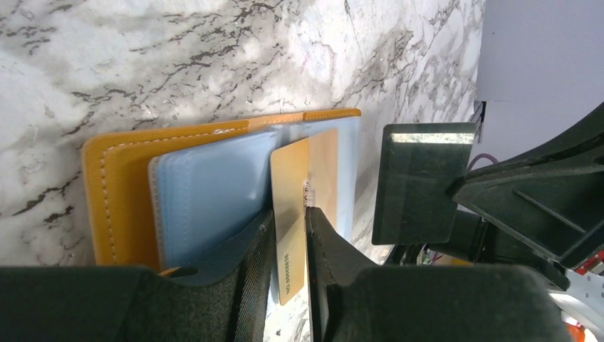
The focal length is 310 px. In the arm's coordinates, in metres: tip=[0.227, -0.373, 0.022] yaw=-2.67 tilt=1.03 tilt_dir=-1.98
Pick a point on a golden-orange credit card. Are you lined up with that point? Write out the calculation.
Golden-orange credit card: at (290, 171)
Going straight down, the gripper lands at: (289, 213)
Offset right in the picture ≈ -0.001 m
Offset up in the picture ≈ 0.022 m
Picture right, in the arm's axes = (cos(yaw), sin(yaw)) = (cos(-2.67), sin(-2.67)) = (-0.891, -0.454)
Picture up, in the arm's axes = (-sin(yaw), cos(yaw)) = (0.454, -0.891)
Move = offset right · picture right + offset up · picture up = -0.001 · (-0.891, -0.454) + 0.022 · (0.454, -0.891) = (0.011, -0.019) m
Target = tip + move = (0.227, -0.373) + (0.011, -0.019) = (0.238, -0.392) m
Distance to move = √(0.011² + (-0.019)²) = 0.022 m
Lined up (within 0.02 m)? 0.022 ≥ 0.02, so no
